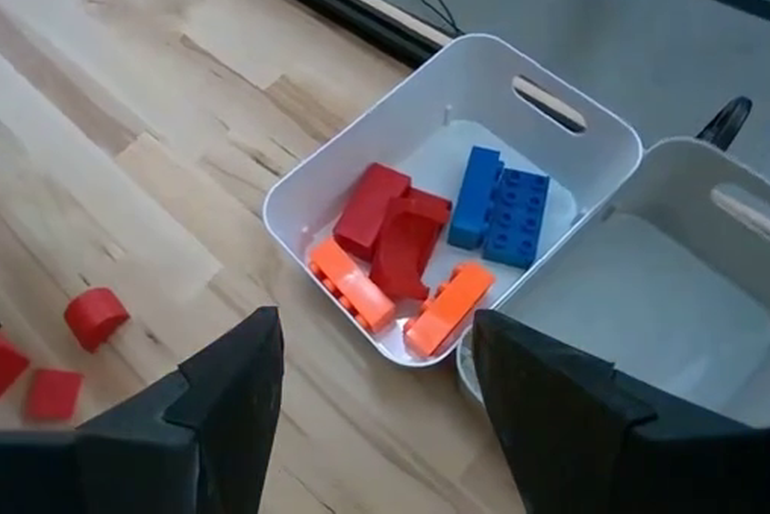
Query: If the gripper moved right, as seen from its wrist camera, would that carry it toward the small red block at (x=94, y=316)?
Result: No
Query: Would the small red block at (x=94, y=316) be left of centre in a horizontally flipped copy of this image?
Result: No
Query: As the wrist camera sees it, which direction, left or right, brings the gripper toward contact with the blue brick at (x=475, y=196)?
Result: Right
